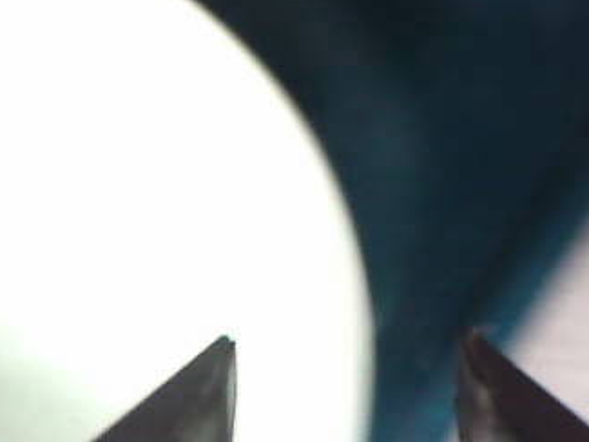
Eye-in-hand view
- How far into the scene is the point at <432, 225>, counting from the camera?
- I'd estimate 179 mm.
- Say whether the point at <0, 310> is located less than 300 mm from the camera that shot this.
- Yes.
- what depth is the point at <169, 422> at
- About 99 mm.
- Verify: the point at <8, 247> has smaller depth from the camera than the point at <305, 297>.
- No.
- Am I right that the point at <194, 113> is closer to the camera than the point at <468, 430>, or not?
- No.
